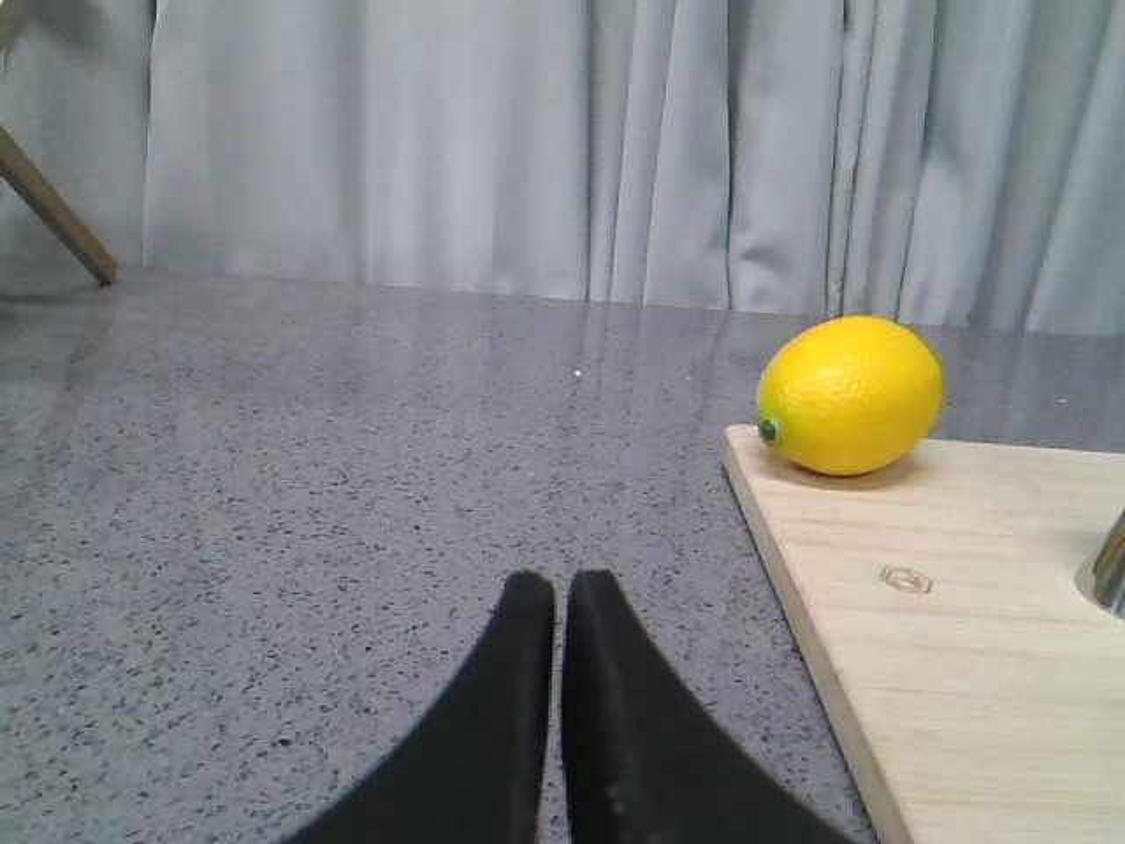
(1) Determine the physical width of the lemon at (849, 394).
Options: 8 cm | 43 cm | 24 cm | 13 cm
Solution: 8 cm
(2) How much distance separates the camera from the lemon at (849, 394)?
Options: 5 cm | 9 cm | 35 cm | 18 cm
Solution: 35 cm
